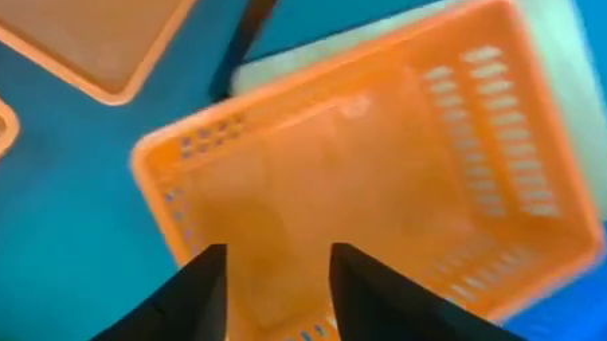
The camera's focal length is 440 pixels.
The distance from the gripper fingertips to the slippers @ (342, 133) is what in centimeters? I can't tell, because I don't see any slippers.
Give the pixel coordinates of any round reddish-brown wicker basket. No round reddish-brown wicker basket in view, so I can't say.
How far should you strafe to line up with the basket @ (386, 168) in centimeters? Right by 6.6 cm
